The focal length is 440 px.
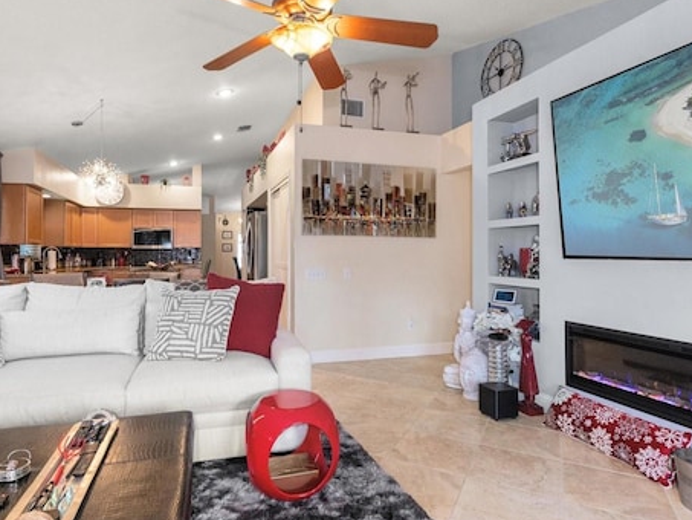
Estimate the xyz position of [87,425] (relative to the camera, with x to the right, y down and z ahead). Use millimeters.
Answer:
(-1025, 656, 1669)

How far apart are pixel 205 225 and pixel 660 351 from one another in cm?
1085

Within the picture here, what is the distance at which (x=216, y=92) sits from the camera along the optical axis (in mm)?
4813

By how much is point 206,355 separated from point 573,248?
2.44m

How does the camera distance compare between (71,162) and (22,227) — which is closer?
(22,227)

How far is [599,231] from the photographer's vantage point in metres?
2.81

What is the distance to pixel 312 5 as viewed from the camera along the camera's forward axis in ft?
7.00

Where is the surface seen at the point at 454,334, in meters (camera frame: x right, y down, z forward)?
(1.23, 0.85, 5.18)

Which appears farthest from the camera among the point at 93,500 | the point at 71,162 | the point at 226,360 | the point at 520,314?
the point at 71,162

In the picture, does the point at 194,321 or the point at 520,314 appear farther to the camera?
the point at 520,314

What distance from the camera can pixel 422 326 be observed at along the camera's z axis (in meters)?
5.06

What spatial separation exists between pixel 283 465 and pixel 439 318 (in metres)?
3.27

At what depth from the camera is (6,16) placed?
2.70 metres

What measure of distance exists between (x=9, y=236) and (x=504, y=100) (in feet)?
20.0

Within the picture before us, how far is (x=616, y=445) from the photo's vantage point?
257cm

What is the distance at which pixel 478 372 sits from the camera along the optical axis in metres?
3.50

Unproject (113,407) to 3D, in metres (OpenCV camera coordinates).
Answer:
(-1.14, 0.72, 2.08)

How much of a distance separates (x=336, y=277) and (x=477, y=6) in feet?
9.28

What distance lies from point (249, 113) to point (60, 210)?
3999 millimetres

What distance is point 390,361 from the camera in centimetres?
471

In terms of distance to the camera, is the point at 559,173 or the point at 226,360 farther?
the point at 559,173

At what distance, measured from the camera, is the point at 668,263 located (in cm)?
252

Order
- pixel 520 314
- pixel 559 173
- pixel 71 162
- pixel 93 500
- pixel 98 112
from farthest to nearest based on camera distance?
pixel 71 162, pixel 98 112, pixel 520 314, pixel 559 173, pixel 93 500
